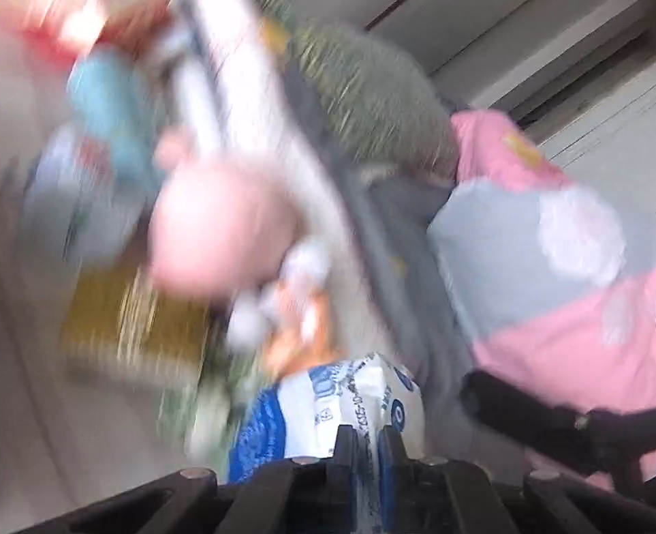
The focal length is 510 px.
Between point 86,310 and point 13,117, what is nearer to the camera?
point 86,310

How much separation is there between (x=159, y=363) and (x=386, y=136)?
40.6cm

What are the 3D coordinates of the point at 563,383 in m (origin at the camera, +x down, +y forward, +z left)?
(0.105, 0.432, -0.219)

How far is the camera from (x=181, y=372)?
231 mm

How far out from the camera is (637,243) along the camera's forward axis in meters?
0.465

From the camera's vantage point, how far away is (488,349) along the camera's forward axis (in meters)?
0.484

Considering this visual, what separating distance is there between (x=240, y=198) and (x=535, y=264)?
29.8 centimetres

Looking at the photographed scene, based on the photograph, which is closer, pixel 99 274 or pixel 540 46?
pixel 99 274

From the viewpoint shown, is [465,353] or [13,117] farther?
[465,353]

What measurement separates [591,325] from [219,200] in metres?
0.348

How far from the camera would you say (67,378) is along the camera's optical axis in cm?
22.1

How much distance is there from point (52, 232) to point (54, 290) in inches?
1.26

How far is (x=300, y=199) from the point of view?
0.370m

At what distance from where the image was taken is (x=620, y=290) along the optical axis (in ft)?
1.422

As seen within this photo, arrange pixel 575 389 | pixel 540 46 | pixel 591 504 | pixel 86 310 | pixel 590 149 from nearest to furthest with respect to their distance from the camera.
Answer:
pixel 591 504 < pixel 86 310 < pixel 575 389 < pixel 590 149 < pixel 540 46

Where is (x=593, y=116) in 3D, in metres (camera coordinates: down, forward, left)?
(-0.775, 2.213, -1.287)

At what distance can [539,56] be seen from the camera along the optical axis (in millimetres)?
2940

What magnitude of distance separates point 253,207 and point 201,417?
4.54 inches

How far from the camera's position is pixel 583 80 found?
3.302 m

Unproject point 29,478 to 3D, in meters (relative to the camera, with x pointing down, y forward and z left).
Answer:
(0.086, 0.180, 0.131)

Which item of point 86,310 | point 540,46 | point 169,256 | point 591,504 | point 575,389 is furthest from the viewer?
point 540,46

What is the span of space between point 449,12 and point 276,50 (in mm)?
2274

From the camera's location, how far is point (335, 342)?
0.316 metres
